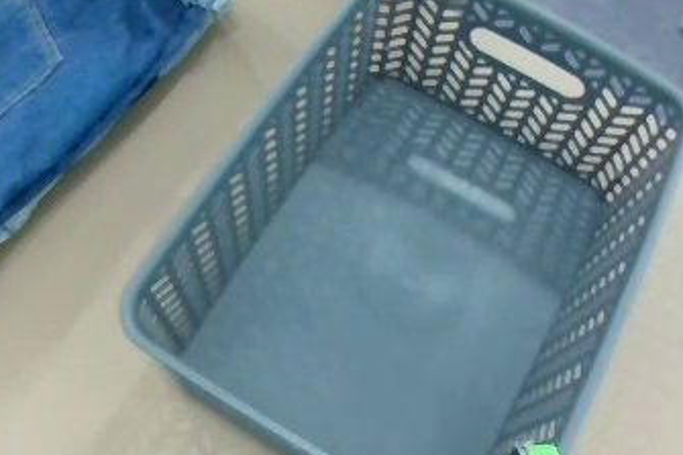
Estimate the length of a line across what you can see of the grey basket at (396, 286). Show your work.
Physical size ≈ 22.1 cm
Opposite edges: (244, 133), (613, 344)
Size in pixels = sqrt((613 - 244)^2 + (344 - 133)^2) = 425 px
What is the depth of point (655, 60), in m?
1.729
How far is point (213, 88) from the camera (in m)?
0.540
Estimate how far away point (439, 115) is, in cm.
54.2
